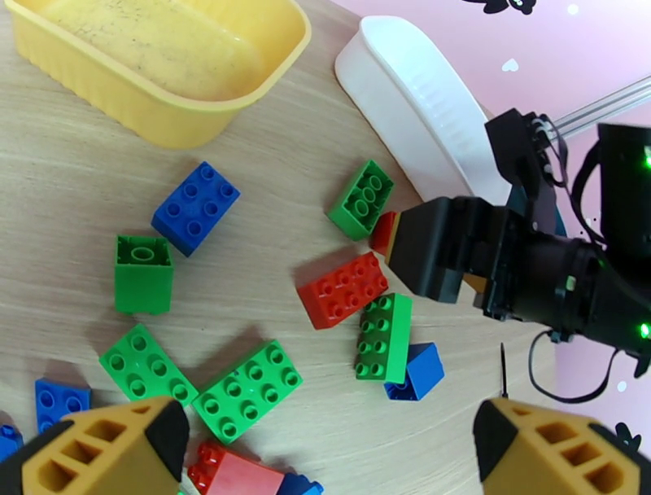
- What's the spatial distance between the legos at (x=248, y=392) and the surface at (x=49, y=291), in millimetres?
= 127
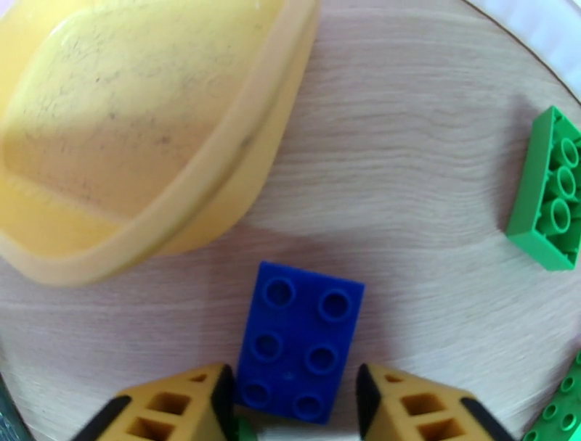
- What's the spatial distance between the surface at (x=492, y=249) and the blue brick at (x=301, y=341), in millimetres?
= 82
